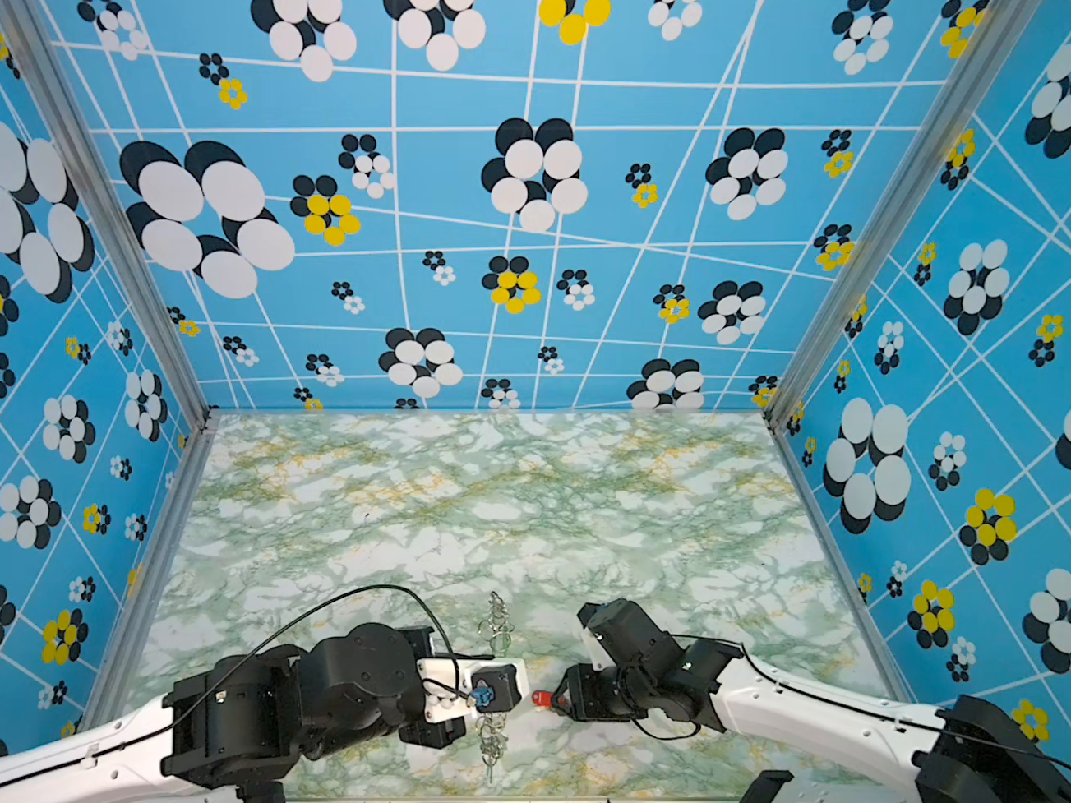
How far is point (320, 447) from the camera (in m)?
1.167
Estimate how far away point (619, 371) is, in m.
1.195
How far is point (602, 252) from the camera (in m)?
0.999
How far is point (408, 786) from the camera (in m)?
0.799
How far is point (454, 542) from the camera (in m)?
1.038
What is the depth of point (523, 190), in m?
0.920
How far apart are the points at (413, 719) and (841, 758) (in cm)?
36.1
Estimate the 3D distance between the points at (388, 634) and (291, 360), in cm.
84.0
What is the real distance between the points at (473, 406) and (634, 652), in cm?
69.0
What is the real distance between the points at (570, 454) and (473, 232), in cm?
44.6
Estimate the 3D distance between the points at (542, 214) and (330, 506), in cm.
60.4
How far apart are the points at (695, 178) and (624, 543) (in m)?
0.580
